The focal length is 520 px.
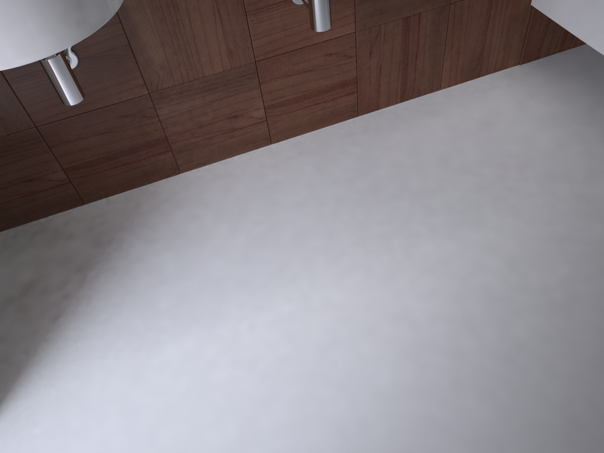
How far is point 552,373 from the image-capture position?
117 cm

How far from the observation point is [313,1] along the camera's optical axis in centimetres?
126

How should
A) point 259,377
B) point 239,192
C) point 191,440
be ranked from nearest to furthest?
point 191,440
point 259,377
point 239,192

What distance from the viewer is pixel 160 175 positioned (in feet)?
5.54

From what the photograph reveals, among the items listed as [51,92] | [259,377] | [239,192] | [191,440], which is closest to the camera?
[191,440]

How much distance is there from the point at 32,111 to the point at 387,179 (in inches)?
40.0

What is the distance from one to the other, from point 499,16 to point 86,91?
1.30 m

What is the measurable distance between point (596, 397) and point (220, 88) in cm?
124

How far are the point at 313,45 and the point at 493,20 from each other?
0.63 meters

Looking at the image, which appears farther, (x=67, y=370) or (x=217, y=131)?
(x=217, y=131)

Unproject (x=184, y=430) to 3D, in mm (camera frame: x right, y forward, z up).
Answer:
(-263, 1174, -457)

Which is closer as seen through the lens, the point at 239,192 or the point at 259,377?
the point at 259,377

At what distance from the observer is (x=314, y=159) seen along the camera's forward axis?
1.69 meters

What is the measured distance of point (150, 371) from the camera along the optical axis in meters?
1.28

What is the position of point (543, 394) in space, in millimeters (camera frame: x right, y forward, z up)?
(527, 1142, -366)

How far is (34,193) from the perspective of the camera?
1573mm

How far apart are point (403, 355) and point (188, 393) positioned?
514 millimetres

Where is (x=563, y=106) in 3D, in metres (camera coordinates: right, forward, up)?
(0.86, 1.73, 0.40)

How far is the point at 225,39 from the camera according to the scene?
143 cm

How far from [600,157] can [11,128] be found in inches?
66.3

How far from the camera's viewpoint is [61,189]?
5.24ft

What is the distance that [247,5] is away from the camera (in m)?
1.39

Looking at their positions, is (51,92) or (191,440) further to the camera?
(51,92)
